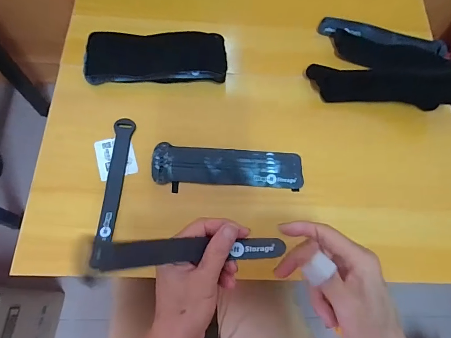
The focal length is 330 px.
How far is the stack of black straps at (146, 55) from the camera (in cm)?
48.7
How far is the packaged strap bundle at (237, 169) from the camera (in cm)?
43.9
